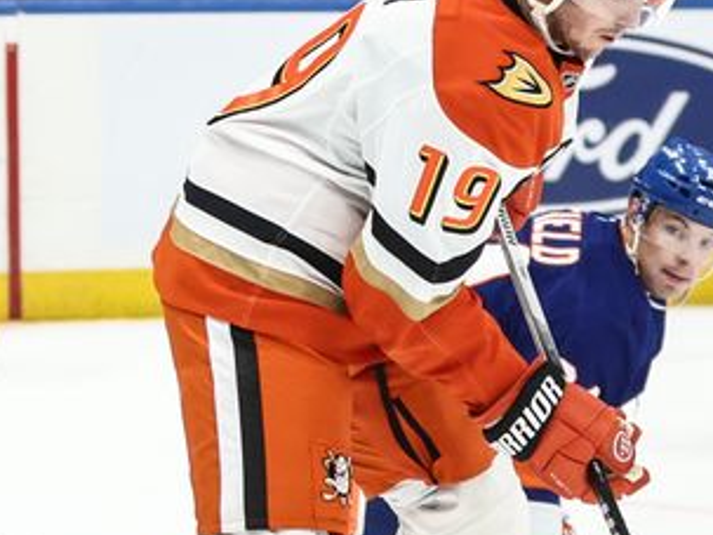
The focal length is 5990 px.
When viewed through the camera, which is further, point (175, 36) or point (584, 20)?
point (175, 36)

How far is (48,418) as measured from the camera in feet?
40.9

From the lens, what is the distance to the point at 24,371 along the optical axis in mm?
14112

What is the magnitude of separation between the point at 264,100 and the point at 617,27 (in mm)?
502

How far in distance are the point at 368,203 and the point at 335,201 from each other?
48 mm

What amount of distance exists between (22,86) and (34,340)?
0.87 meters

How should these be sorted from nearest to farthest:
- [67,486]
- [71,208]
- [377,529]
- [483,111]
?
[483,111], [377,529], [67,486], [71,208]

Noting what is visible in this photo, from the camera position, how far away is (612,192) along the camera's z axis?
16.5 metres

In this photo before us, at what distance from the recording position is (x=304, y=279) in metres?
5.88

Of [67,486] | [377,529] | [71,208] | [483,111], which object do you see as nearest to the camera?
[483,111]

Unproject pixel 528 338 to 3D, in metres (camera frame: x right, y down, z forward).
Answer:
(0.22, 0.09, 7.70)

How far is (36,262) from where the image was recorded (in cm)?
1611

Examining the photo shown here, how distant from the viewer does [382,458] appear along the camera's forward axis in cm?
619

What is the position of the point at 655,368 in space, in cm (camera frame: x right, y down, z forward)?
(71, 24, 1416)

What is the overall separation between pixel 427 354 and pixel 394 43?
0.30 m

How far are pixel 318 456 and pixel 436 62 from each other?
479 millimetres

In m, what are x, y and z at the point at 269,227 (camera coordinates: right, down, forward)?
(-0.09, -0.04, 5.89)

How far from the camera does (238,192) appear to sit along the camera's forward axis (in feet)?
19.5

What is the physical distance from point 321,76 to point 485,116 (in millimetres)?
432

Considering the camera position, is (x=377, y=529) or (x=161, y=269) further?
(x=377, y=529)

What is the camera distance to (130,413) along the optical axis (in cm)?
1261

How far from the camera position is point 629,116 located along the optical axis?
653 inches
